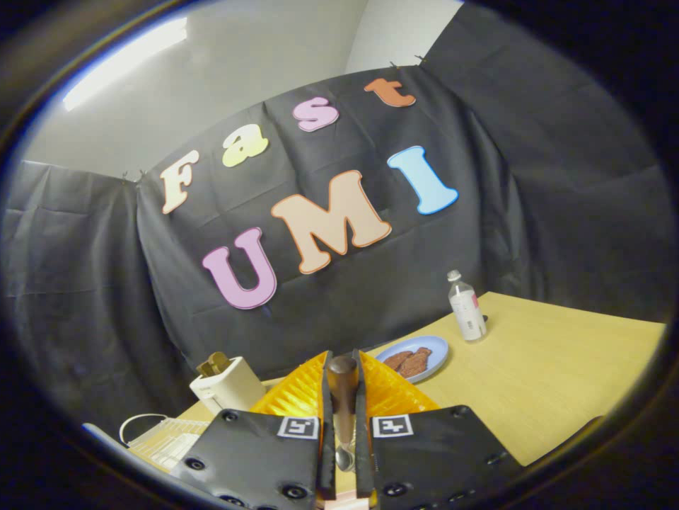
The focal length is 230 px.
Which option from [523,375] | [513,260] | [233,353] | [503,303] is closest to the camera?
[523,375]

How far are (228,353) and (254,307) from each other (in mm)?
293

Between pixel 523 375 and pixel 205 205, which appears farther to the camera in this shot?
pixel 205 205

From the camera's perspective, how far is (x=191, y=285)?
2.900 feet

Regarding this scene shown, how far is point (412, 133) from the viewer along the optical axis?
0.788 m

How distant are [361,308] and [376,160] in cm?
64.8

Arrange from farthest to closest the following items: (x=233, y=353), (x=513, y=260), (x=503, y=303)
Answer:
(x=233, y=353), (x=513, y=260), (x=503, y=303)

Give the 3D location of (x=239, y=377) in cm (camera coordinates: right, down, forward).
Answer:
(-26.7, 36.2, 48.6)

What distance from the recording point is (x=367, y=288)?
2.666 feet

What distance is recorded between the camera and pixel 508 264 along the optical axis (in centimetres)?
67.9

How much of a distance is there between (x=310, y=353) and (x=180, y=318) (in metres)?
0.646

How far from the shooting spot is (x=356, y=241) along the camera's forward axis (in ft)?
2.700

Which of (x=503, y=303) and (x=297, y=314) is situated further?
(x=297, y=314)

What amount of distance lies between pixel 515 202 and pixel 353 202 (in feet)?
2.061

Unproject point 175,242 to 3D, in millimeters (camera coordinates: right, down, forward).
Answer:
(-787, -77, 907)

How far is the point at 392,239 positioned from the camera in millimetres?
800

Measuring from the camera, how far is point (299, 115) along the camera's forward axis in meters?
0.912

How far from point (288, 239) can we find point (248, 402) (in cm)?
65.3

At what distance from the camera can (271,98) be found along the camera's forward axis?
3.170ft

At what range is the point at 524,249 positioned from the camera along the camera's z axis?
25.66 inches

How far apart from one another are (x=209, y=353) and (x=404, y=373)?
2.883 ft

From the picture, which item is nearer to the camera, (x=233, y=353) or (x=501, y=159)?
(x=501, y=159)

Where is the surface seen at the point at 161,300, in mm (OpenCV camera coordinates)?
(-874, 242, 866)
